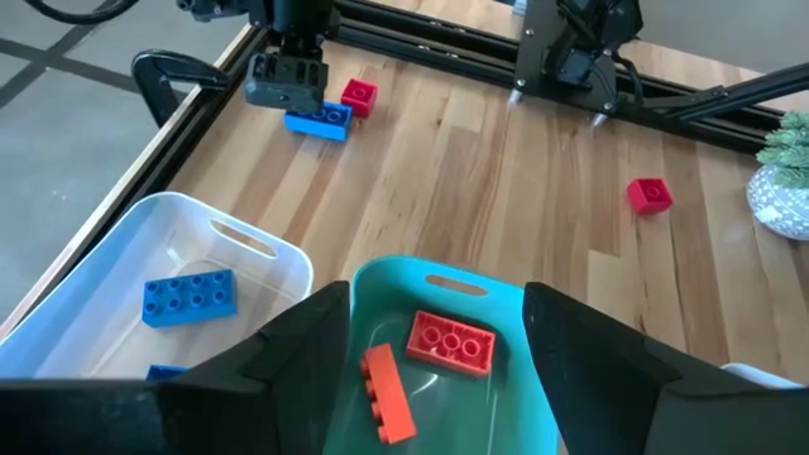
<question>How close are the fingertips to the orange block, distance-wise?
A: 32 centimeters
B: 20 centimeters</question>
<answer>B</answer>
